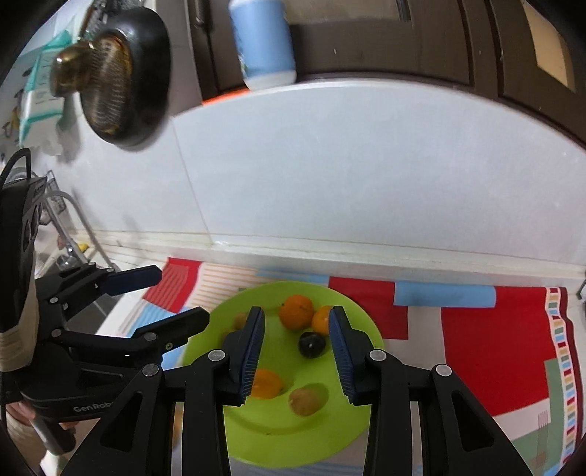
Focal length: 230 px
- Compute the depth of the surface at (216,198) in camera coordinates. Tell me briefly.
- Estimated at 28.6 cm.
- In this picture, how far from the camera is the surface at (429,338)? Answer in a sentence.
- It's roughly 20.5 cm from the lens.
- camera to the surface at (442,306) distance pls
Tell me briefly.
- Roughly 22.9 cm.
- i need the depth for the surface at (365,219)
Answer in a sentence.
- The surface at (365,219) sits about 24.6 cm away.
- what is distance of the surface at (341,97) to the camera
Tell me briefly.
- 17.5 cm from the camera.
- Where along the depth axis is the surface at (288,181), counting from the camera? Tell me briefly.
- About 24.5 cm from the camera.
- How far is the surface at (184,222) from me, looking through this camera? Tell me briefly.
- Around 33.3 cm.
